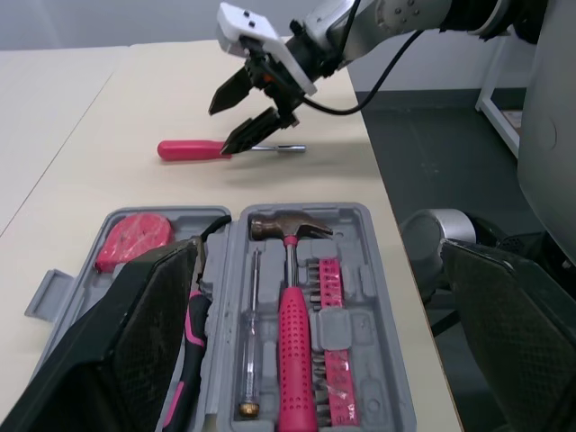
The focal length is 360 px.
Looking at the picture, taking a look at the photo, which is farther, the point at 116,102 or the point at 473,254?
the point at 116,102

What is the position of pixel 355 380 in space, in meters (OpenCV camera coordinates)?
(0.044, 0.112, 0.241)

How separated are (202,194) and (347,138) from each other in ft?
0.627

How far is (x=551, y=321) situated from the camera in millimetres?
61

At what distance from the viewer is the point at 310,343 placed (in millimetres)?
253

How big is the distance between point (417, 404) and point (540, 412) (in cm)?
19.7

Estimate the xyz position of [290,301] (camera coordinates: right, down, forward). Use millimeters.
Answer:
(0, 64, 266)

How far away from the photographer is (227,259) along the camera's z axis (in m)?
0.294

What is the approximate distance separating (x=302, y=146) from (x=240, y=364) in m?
0.264

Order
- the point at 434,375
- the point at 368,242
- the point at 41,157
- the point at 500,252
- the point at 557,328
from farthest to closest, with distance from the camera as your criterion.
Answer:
the point at 41,157 → the point at 368,242 → the point at 434,375 → the point at 500,252 → the point at 557,328

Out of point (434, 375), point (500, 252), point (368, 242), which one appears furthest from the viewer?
point (368, 242)

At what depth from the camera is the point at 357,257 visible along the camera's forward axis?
0.991 feet

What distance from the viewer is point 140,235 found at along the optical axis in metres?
0.311

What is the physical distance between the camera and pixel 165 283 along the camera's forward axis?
2.99 inches

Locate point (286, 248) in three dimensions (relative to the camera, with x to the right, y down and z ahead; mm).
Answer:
(-4, 28, 304)

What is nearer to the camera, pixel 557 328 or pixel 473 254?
pixel 557 328

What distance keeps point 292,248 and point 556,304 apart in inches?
9.63

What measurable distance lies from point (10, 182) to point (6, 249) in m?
0.114

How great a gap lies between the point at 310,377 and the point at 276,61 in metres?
0.269

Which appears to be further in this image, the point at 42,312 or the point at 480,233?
the point at 480,233

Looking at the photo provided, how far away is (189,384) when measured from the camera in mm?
228

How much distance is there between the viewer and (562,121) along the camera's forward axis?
0.236 m

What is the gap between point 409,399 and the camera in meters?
0.215
